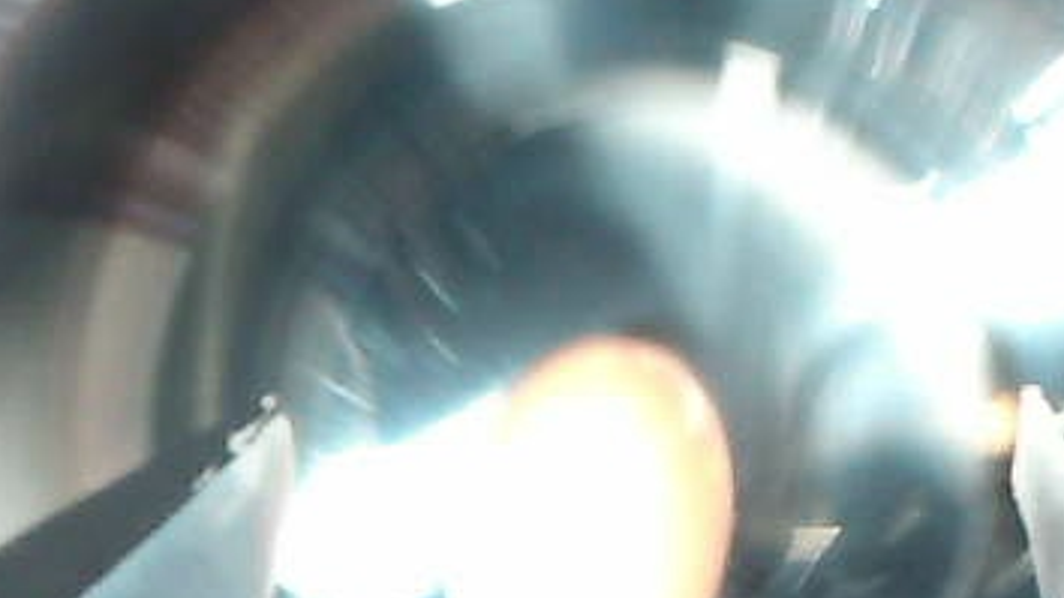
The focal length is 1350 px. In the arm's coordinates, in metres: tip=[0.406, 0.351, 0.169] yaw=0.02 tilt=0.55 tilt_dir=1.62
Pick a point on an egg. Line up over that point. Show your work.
Egg: pixel (593, 524)
Going straight down, the gripper lands at: (684, 431)
Error right in the picture ≈ -0.017 m
Error up in the picture ≈ -0.017 m
Picture right, in the arm's axes = (cos(yaw), sin(yaw)) = (cos(0.02), sin(0.02)) = (1.000, 0.020)
Picture up, in the arm's axes = (-sin(yaw), cos(yaw)) = (-0.020, 1.000)
Move = error right × picture right + error up × picture up = -0.017 × (1.000, 0.020) + (-0.017) × (-0.020, 1.000) = (-0.017, -0.017) m
Target = tip + move = (0.406, 0.351) + (-0.017, -0.017) = (0.389, 0.334) m
Distance to move = √((-0.017)² + (-0.017)²) = 0.024 m
Lined up to begin with (within 0.02 m)? 0.024 ≥ 0.02, so no
